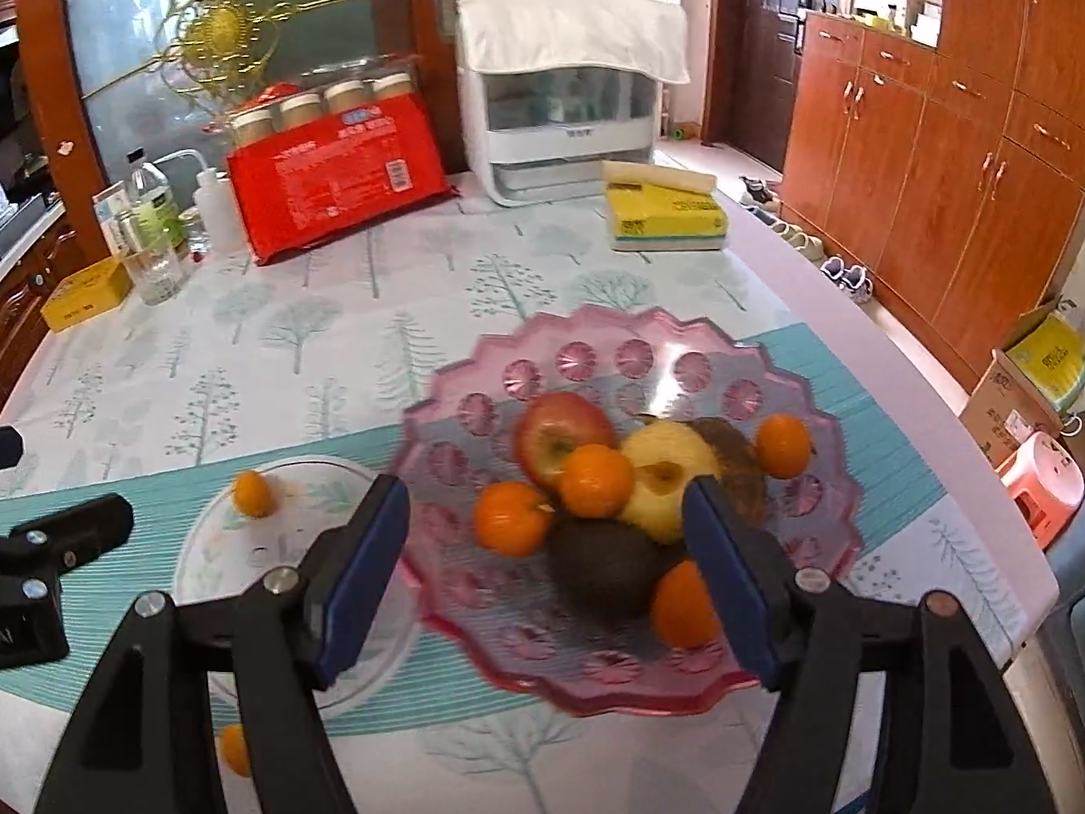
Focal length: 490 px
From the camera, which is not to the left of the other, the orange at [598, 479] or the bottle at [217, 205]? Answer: the orange
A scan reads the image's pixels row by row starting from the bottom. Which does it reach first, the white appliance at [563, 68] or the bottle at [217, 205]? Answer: the bottle
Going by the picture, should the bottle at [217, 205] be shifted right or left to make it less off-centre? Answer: right
